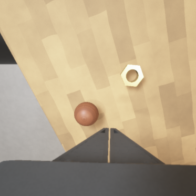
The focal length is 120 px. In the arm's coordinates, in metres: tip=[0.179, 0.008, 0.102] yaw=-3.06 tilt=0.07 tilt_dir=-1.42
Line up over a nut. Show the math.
Nut: at (138, 77)
Where the gripper would land: (110, 95)
Error right in the picture ~ 0.043 m
Error up in the picture ~ 0.035 m
Picture right, in the arm's axes = (cos(yaw), sin(yaw)) = (cos(-3.06), sin(-3.06)) = (-0.997, -0.082)
Picture up, in the arm's axes = (-sin(yaw), cos(yaw)) = (0.082, -0.997)
Move = error right * picture right + error up * picture up = 0.043 * (-0.997, -0.082) + 0.035 * (0.082, -0.997) = (-0.040, -0.038) m
New position = tip + move = (0.179, 0.008) + (-0.040, -0.038) = (0.139, -0.030) m
Length of the move = sqrt((-0.040)**2 + (-0.038)**2) = 0.055 m
Lined up already (within 0.02 m)? 0.055 >= 0.02, so no
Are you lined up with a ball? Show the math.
Ball: at (86, 114)
Where the gripper would land: (110, 95)
Error right in the picture ~ -0.038 m
Error up in the picture ~ -0.021 m
Picture right, in the arm's axes = (cos(yaw), sin(yaw)) = (cos(-3.06), sin(-3.06)) = (-0.997, -0.082)
Picture up, in the arm's axes = (-sin(yaw), cos(yaw)) = (0.082, -0.997)
Move = error right * picture right + error up * picture up = -0.038 * (-0.997, -0.082) + (-0.021) * (0.082, -0.997) = (0.036, 0.024) m
New position = tip + move = (0.179, 0.008) + (0.036, 0.024) = (0.215, 0.032) m
Length of the move = sqrt(0.036**2 + 0.024**2) = 0.043 m
Lined up (within 0.02 m)? 0.043 >= 0.02, so no
